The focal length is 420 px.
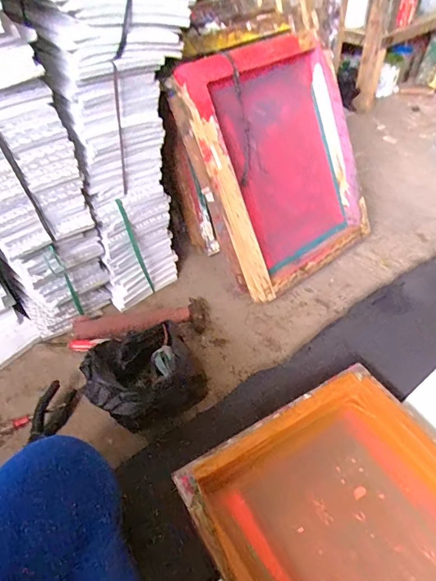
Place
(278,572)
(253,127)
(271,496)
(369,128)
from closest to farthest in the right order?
(278,572) < (271,496) < (253,127) < (369,128)

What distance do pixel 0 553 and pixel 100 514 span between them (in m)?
0.119

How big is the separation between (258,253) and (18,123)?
46.9cm

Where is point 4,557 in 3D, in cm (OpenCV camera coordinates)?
(-25.8, 32.2, 50.3)

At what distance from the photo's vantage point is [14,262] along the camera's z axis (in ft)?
2.344

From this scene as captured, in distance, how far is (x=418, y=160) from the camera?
1.237 m

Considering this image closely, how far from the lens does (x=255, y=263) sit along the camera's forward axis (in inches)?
33.27

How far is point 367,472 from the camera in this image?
621mm

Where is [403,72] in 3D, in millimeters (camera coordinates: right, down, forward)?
(662, -778, 1490)

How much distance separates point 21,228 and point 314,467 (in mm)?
592

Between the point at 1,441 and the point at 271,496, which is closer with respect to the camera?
the point at 271,496

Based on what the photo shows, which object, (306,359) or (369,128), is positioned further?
(369,128)

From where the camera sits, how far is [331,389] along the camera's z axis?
2.234 ft

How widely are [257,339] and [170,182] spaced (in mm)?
362

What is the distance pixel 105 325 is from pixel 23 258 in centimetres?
20.7

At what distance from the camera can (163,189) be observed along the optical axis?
0.833m

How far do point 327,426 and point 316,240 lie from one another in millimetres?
458

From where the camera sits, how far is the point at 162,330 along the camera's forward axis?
762 millimetres

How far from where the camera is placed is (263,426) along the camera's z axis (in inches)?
25.38

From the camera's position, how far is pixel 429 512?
0.576 m

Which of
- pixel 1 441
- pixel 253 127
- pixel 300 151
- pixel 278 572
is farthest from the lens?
pixel 300 151

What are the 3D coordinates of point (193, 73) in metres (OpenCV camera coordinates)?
(-0.041, -0.368, 0.707)
